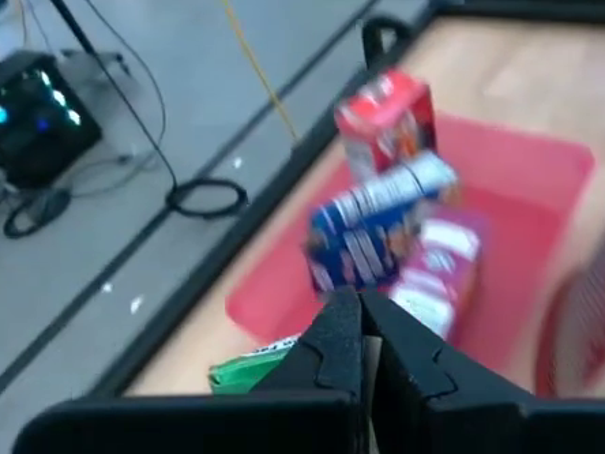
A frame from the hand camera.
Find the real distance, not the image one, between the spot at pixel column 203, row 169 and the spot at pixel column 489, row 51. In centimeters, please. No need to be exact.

The distance is about 142 centimeters.

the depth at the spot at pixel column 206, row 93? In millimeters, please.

About 2193 millimeters from the camera.

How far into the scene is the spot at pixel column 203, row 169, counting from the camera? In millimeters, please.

Around 1807 millimeters.

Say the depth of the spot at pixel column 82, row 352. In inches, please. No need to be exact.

About 54 inches.

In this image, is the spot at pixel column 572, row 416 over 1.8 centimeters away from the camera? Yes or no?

yes

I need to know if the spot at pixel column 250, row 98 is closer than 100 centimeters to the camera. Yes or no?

no

